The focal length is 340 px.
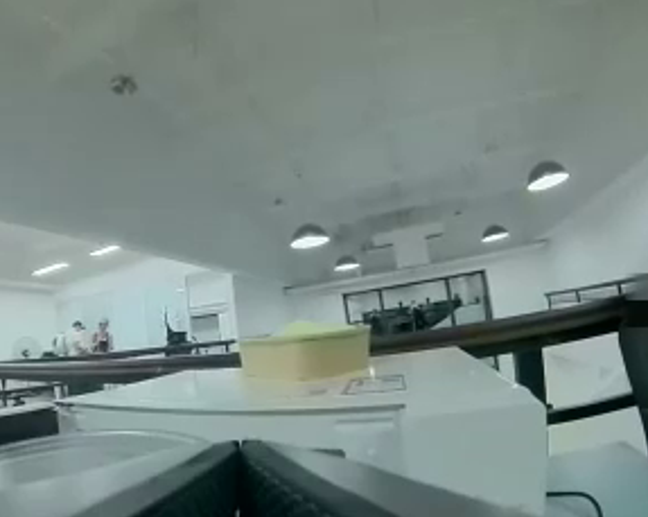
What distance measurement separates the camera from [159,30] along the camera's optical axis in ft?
8.478

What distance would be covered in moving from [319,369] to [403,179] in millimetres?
5739

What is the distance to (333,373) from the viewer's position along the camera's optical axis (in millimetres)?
382

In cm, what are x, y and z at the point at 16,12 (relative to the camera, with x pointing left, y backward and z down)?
(244.5, -181.5, -220.2)

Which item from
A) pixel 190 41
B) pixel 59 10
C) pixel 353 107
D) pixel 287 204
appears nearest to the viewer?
pixel 59 10

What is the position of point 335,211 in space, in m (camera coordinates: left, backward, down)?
(-0.219, -6.427, -0.883)

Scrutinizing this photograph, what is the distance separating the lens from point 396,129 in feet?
15.132

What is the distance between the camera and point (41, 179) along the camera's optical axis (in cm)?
276.2

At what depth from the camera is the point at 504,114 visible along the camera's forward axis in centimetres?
449.4

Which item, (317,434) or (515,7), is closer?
(317,434)

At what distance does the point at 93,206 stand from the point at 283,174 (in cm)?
275.4

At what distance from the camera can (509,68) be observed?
374.9 centimetres

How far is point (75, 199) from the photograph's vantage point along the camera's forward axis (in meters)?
3.167

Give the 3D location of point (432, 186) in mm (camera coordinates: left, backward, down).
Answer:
(-1929, -6092, -1270)

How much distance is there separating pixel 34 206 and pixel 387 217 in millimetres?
5970

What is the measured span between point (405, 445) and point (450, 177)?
6209mm

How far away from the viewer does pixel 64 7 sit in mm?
2013

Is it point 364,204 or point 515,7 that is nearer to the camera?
point 515,7

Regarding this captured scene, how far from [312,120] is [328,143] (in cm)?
50.9

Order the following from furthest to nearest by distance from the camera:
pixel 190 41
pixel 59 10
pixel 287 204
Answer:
pixel 287 204, pixel 190 41, pixel 59 10

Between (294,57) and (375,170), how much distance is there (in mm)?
2484

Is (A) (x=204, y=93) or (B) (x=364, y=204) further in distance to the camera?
(B) (x=364, y=204)

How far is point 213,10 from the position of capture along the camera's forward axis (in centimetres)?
257.4
